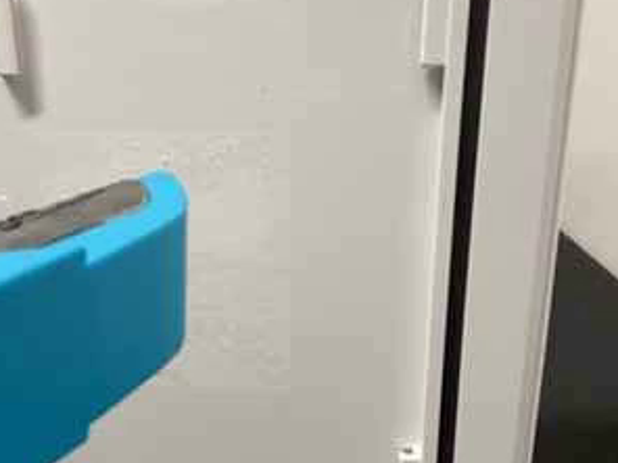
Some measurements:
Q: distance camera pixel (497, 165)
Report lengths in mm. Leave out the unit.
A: 299
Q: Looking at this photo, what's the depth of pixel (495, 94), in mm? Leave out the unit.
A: 292
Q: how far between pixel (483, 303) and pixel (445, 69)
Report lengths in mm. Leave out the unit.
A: 78
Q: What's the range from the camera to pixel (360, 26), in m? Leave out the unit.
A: 0.295
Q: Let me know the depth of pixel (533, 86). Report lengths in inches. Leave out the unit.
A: 11.4
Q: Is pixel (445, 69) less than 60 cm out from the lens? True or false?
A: True.
